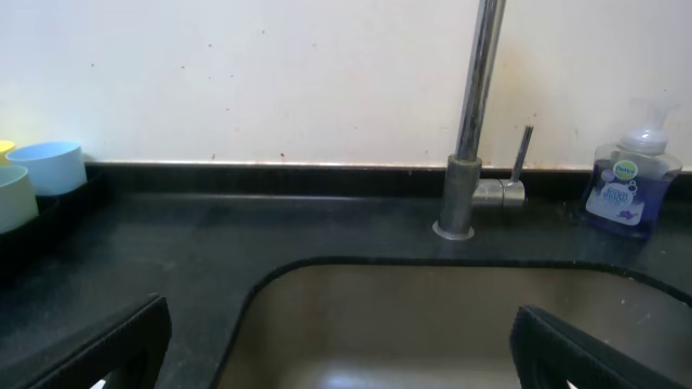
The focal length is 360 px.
The gap from the gripper tips to the faucet near (469, 190) is around 13.5 in.
